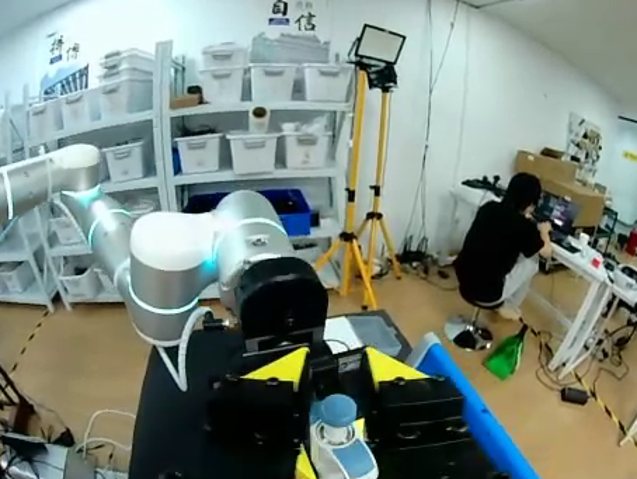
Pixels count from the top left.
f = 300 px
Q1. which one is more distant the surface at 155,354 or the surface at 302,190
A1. the surface at 302,190

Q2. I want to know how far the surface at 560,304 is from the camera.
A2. ~2.00 m

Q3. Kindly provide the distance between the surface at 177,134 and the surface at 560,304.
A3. ~3.42 m

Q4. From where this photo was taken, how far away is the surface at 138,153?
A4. ~1.55 m

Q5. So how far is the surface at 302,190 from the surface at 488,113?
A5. ~2.03 m

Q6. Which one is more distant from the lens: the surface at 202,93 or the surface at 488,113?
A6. the surface at 488,113

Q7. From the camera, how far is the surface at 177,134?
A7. ~1.72 m

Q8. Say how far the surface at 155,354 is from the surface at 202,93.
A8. ~1.53 m

